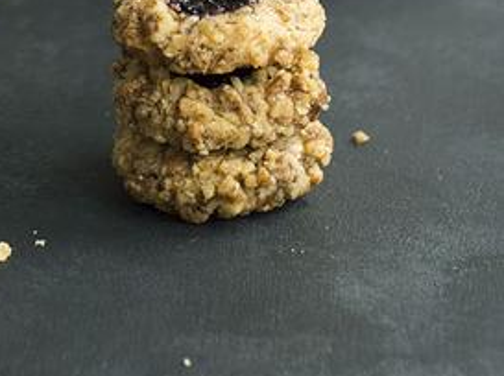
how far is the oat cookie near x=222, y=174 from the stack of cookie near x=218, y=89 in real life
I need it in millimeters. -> around 21 mm
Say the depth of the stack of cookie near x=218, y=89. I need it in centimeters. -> around 73.8 cm
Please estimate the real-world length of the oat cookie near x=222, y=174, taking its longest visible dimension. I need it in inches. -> around 1.9 in
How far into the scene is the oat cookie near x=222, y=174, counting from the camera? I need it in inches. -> around 29.3 in
